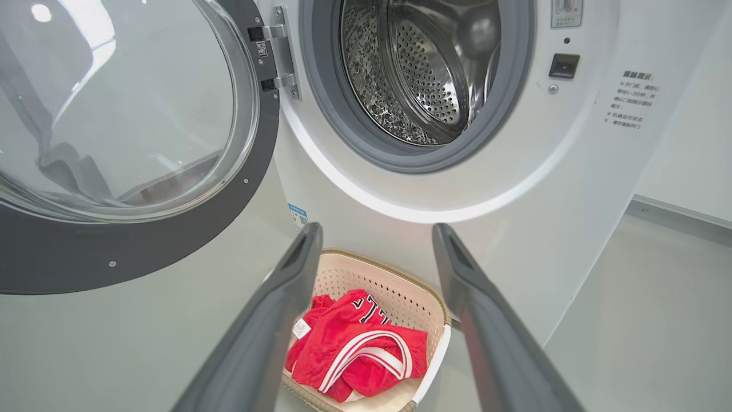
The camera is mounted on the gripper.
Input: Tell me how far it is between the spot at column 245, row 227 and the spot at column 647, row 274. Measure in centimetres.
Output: 105.7 cm
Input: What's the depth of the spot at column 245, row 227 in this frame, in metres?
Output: 0.847 m
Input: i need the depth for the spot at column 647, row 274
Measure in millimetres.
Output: 628 mm
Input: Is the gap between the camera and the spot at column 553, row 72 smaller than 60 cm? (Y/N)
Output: Y
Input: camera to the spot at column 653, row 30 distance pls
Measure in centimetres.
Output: 20.0 cm
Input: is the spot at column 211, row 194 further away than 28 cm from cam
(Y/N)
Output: Y
